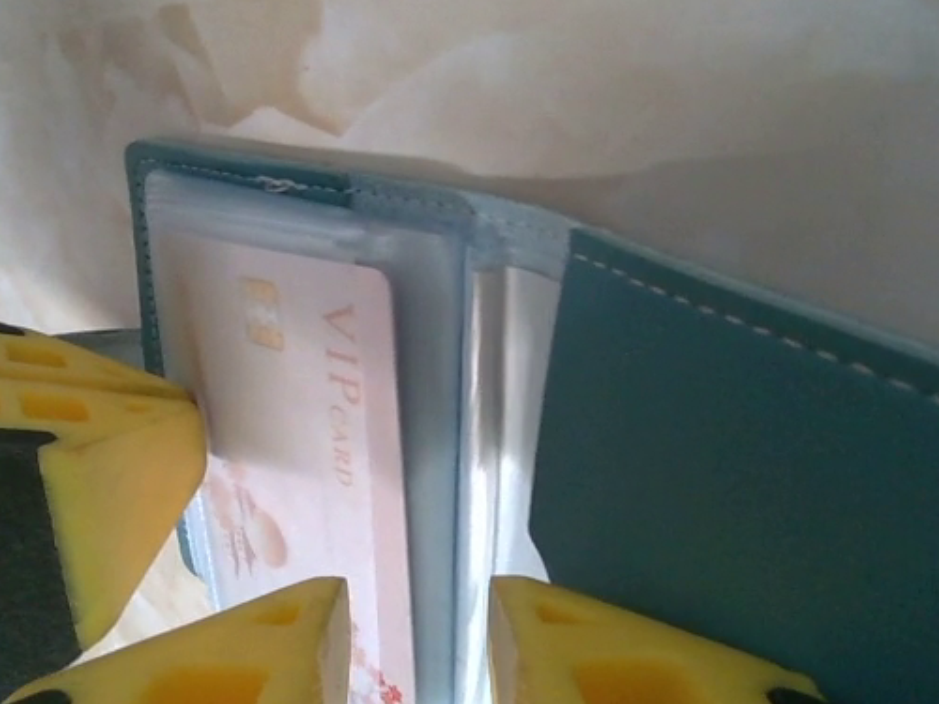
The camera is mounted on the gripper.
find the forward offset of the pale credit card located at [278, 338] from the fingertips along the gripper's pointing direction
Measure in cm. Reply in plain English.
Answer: Moving straight along its axis, the tool tip reaches the level of the pale credit card located at [278, 338] after 3.6 cm.
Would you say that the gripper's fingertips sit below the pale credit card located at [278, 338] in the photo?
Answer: Yes.
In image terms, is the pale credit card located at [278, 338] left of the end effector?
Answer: Yes
